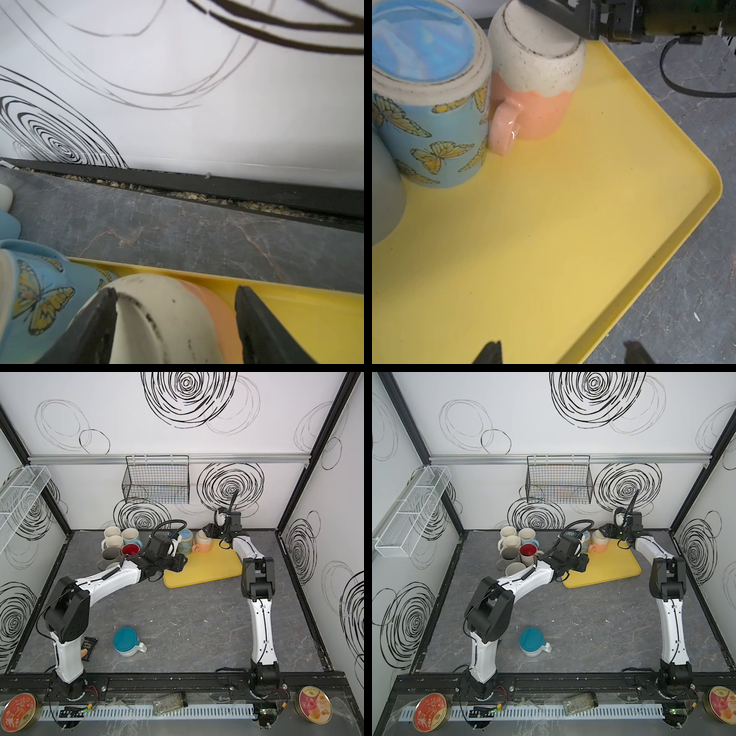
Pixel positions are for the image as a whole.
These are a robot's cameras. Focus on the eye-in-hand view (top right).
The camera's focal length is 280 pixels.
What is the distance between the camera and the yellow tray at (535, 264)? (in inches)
9.8 inches
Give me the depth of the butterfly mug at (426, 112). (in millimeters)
168 millimeters
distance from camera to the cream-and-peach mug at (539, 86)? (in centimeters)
23.8 centimeters
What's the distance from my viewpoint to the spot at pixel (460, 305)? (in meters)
0.222 meters
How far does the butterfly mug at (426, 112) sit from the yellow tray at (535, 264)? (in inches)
5.7 inches
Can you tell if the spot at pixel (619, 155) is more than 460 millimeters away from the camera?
Nope
